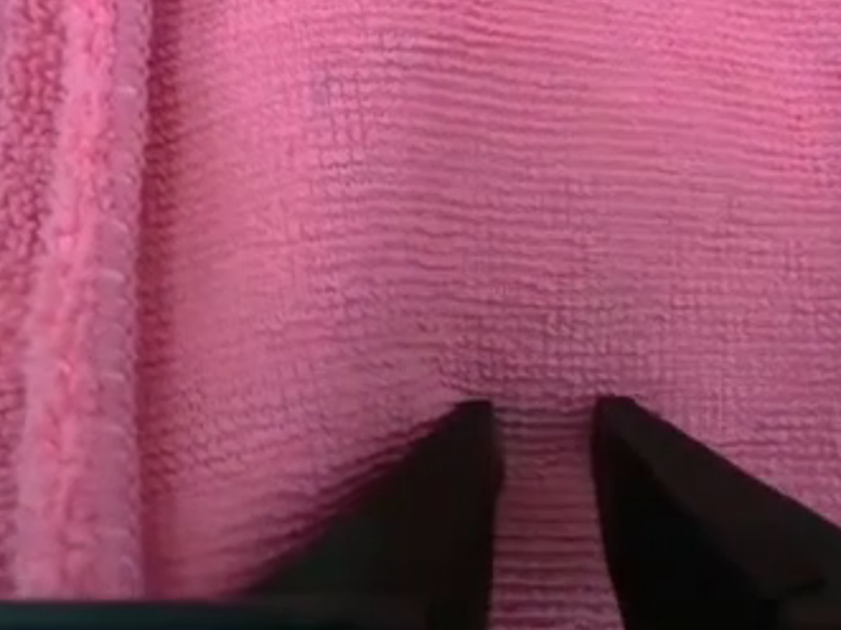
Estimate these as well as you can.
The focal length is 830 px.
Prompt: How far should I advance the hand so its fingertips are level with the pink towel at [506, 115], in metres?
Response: ~0.006 meters

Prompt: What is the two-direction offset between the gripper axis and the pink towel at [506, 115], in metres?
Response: left: 0.004 meters; up: 0.041 meters

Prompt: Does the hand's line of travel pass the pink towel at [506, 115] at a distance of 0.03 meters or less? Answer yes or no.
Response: no

